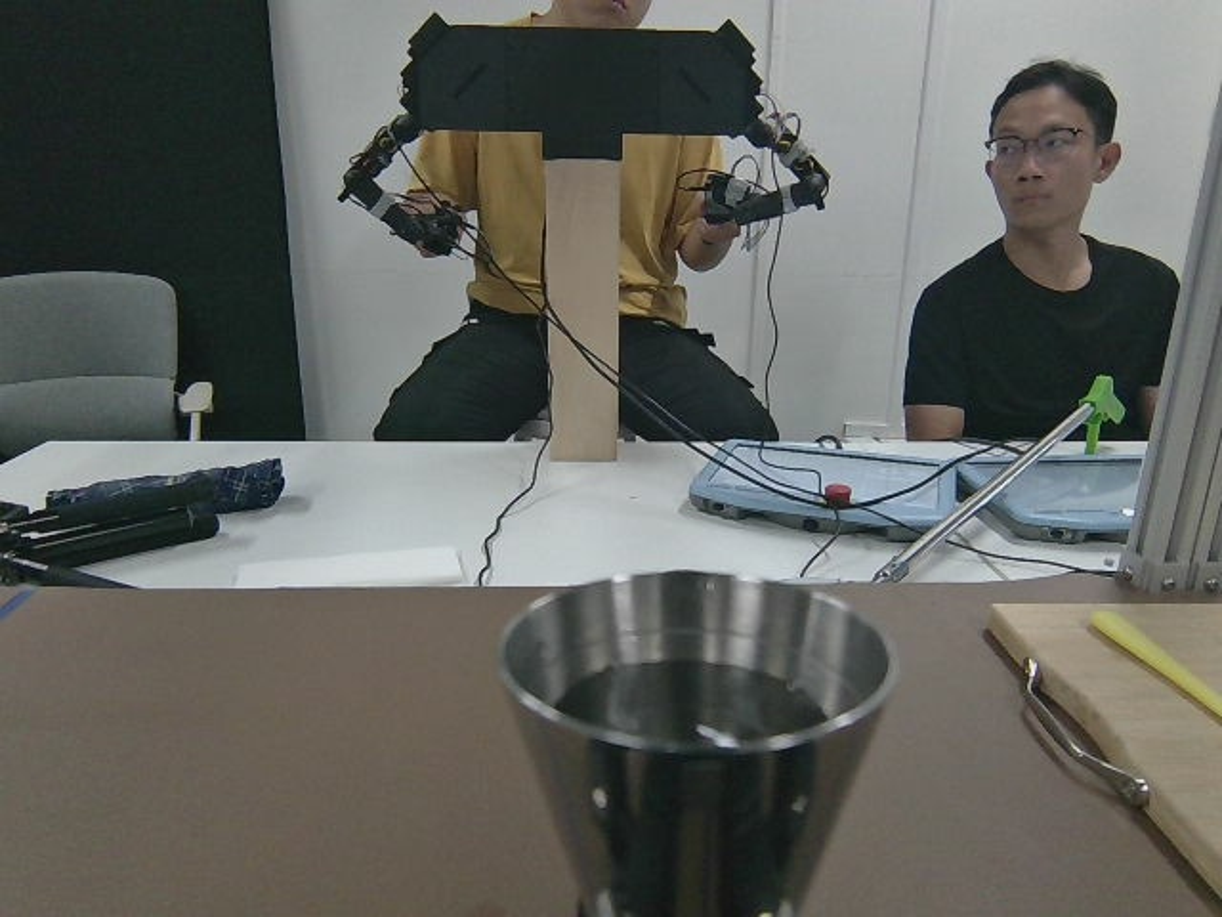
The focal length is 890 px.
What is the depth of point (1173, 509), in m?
0.598
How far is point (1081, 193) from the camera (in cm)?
140.1
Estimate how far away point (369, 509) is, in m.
1.047
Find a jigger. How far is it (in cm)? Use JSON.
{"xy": [697, 707], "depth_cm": 13.2}
